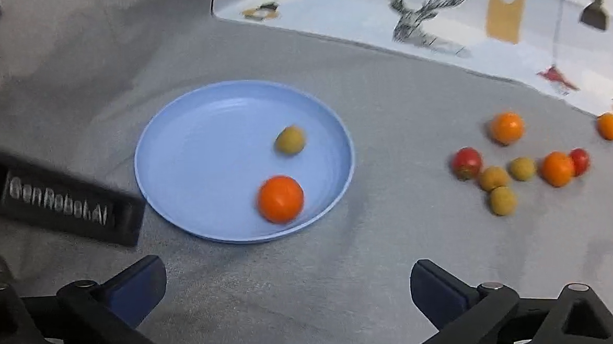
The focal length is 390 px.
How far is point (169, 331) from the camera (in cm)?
24.5
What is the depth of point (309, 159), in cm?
35.7
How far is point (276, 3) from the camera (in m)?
0.604
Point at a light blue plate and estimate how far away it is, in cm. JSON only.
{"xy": [207, 153], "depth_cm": 36.0}
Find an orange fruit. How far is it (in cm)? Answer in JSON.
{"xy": [506, 128], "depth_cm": 37.9}
